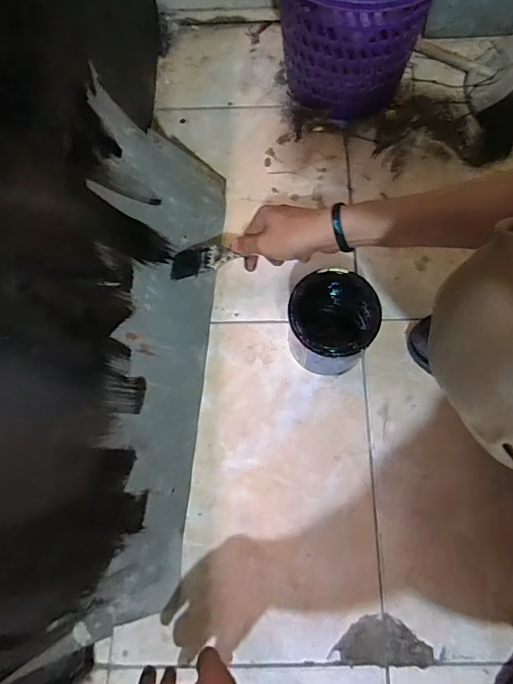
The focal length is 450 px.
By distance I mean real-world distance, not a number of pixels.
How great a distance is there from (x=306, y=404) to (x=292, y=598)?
0.22 meters

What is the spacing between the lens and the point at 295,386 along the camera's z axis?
0.64 meters

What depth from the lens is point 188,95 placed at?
758mm

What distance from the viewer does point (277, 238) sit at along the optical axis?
0.48 metres

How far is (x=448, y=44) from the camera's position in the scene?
731 millimetres

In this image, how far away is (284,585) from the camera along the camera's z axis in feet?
1.94

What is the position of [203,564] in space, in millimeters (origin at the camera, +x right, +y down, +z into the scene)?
(-61, 256, 602)

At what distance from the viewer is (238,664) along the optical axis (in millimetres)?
575

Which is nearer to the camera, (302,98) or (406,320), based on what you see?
(406,320)

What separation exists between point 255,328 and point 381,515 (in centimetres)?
28.6

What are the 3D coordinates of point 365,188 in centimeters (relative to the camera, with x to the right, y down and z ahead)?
(18.0, -25.5, 70.4)

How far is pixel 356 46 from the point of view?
1.867ft

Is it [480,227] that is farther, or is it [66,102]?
[66,102]

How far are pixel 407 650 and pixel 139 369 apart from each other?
1.440ft

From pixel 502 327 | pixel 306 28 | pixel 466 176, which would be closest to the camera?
pixel 502 327

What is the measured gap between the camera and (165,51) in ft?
2.57

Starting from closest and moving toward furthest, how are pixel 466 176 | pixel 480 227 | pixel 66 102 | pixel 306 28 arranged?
pixel 480 227, pixel 66 102, pixel 306 28, pixel 466 176

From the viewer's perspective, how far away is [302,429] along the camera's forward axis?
2.053ft

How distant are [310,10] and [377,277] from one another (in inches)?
14.82

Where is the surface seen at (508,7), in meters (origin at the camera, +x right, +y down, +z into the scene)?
(0.446, -0.592, 0.691)

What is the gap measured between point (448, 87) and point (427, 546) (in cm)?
71.6

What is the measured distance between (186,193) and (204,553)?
1.550 ft

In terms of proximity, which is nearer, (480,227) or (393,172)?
(480,227)
